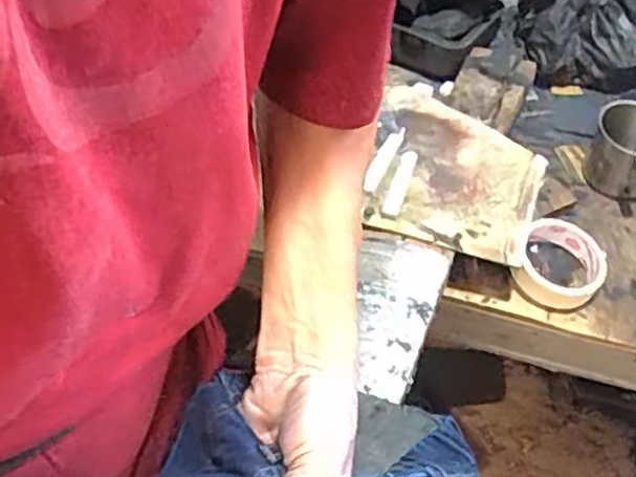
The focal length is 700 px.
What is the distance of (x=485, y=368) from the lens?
5.024 ft

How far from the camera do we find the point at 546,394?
4.869 feet

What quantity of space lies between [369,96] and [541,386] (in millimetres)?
1226

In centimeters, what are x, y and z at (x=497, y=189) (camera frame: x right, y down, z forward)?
(17.8, -4.8, 67.1)

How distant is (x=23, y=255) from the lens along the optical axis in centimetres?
28.2

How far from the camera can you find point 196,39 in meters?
0.291

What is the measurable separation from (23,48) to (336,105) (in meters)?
0.228

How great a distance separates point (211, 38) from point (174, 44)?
1.8cm

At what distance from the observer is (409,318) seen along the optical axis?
57.9cm

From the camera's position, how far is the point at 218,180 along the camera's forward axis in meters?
0.361

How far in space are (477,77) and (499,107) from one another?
0.222 ft

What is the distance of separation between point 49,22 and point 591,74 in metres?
0.762

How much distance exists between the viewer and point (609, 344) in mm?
619

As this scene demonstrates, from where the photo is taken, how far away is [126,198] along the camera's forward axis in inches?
12.62

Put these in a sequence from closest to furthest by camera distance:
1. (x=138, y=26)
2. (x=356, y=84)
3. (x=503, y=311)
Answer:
(x=138, y=26) < (x=356, y=84) < (x=503, y=311)

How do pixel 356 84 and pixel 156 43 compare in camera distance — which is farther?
pixel 356 84

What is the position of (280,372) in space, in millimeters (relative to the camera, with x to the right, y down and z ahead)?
(-20, 83, 433)

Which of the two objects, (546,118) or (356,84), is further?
(546,118)

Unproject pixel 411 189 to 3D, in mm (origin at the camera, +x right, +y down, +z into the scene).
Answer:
(92, -46, 668)

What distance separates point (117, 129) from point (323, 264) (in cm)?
18.5

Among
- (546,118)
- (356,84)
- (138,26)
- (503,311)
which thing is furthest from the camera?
(546,118)

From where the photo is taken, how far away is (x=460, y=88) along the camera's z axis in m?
0.806

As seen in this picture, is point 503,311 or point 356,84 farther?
point 503,311
